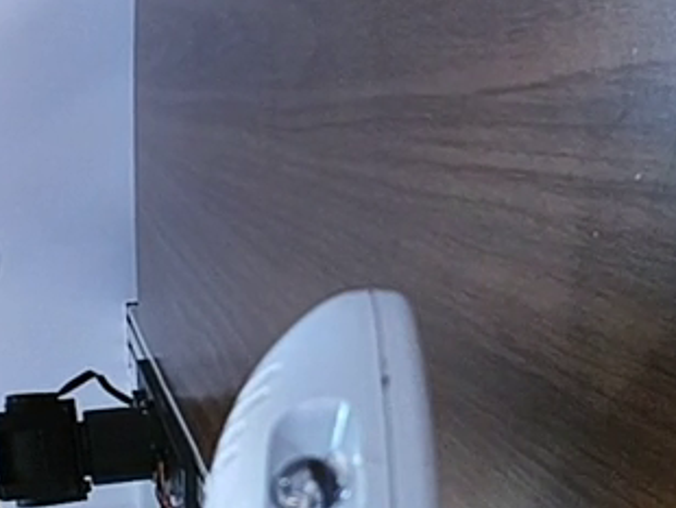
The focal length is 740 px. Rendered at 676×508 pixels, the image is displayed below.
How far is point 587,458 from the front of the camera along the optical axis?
0.14 meters

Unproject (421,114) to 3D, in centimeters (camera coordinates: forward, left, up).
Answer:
(19.1, -2.2, 3.6)

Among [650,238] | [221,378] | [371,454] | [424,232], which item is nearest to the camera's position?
[371,454]

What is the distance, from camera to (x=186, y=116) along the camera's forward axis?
1.480 feet

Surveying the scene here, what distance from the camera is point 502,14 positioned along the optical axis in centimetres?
15.4

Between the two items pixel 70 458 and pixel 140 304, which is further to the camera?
pixel 140 304

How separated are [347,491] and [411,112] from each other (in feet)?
0.51

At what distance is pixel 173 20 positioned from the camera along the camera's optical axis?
0.47 meters

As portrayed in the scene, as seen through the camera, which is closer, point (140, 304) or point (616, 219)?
point (616, 219)

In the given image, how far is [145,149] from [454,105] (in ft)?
1.54

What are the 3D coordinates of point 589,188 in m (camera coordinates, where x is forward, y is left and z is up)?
(0.135, -0.048, 0.012)

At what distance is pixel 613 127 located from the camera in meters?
0.13

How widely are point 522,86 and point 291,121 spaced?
0.14 metres

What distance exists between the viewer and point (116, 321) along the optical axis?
743 millimetres

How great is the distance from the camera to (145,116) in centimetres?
59.2

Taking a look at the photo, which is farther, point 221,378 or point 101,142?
point 101,142

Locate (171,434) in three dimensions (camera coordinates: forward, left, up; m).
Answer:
(0.526, 0.121, -0.134)

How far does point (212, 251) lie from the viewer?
0.41m

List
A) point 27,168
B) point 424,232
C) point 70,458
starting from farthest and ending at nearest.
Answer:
point 27,168 → point 70,458 → point 424,232

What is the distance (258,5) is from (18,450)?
371 mm

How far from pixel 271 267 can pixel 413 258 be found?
121mm

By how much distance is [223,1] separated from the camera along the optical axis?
0.35 metres

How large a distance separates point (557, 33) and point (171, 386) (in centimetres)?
48.0
